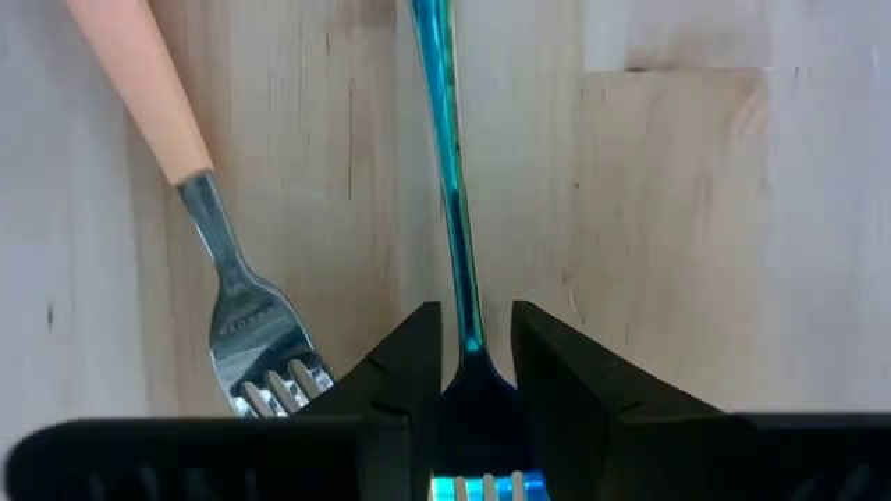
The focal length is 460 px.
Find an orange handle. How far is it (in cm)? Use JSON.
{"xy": [116, 21], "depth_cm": 10.8}
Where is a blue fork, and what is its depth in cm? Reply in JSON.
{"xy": [483, 447], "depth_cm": 10.1}
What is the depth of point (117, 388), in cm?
12.3
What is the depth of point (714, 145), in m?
0.109
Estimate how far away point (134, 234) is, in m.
0.121
